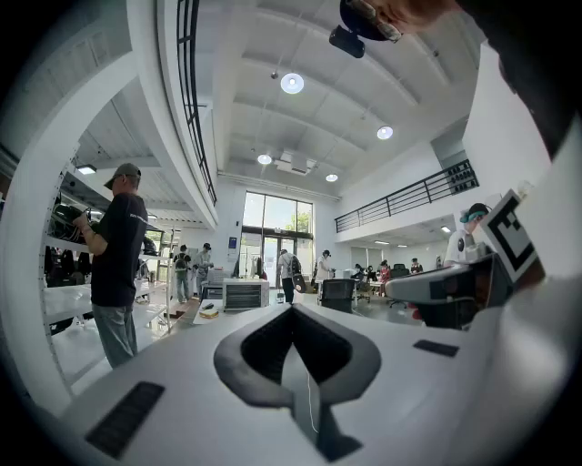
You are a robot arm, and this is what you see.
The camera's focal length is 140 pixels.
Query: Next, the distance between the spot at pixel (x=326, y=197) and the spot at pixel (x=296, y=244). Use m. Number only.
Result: 3.08
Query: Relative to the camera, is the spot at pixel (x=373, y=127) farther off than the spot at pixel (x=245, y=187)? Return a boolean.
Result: false
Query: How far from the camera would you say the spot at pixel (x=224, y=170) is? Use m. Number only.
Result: 5.65
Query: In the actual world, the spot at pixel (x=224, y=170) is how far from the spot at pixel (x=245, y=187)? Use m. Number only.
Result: 1.28
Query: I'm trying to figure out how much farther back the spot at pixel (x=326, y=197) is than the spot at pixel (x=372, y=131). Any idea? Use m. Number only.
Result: 3.08
